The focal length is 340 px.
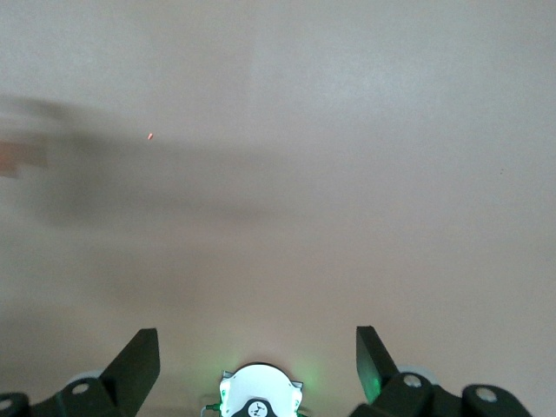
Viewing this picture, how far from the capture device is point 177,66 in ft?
1.937

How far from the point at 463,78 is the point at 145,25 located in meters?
0.552

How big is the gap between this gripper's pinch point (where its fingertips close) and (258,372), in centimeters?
65.2

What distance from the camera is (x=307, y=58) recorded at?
1.880 feet

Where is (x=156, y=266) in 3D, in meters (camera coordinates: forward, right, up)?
(0.712, -0.262, -0.120)

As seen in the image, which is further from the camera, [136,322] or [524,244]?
[136,322]

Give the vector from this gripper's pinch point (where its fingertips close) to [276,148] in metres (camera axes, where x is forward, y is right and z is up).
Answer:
(0.458, 0.004, 0.172)

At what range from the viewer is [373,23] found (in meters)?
0.550

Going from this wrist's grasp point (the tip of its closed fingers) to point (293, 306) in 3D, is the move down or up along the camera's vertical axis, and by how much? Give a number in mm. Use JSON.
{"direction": "down", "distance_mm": 146}

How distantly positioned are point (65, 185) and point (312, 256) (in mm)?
518

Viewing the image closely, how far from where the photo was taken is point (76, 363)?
806 mm

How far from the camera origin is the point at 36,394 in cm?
84.4

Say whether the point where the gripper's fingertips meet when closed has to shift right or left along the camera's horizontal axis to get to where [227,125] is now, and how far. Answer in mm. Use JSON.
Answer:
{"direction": "left", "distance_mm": 86}

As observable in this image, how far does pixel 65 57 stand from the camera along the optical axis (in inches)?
23.55

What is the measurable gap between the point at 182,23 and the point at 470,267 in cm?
70.4

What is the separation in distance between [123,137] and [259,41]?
309 millimetres

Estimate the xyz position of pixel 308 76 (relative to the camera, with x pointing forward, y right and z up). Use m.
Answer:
(0.581, 0.050, 0.231)

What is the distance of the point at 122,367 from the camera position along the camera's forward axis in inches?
4.59

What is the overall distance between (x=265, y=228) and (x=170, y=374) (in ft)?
1.458

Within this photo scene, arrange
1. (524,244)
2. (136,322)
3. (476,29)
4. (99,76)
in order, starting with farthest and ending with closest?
(136,322)
(524,244)
(99,76)
(476,29)

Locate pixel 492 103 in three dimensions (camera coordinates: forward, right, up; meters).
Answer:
(0.574, 0.365, 0.183)

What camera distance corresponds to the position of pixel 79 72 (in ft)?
1.983

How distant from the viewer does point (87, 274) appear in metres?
0.731

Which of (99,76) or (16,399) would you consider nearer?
(16,399)

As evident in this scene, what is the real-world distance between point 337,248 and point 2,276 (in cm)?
74.5

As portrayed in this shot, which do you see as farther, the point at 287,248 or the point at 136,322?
the point at 136,322

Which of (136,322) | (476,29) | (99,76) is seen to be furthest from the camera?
(136,322)
